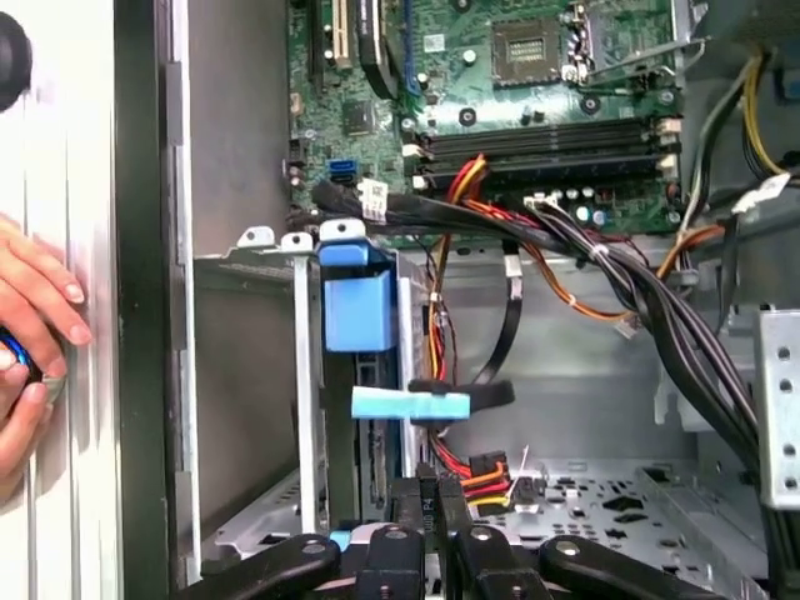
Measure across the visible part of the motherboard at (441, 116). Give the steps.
Actual size ≈ 24.1 cm
Endpoints: (291, 116), (679, 116)
Size in the image = 679 - 291 = 388 px
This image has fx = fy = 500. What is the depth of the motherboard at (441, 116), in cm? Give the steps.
Distance from the camera = focal length × actual size / size in the image = 500 × 24.1 / 388 = 31.1 cm
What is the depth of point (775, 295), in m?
0.202
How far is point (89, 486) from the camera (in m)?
0.379
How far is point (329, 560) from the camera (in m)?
0.100
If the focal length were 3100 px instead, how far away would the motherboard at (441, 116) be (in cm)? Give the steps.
Distance from the camera = focal length × actual size / size in the image = 3100 × 24.1 / 388 = 192.6 cm
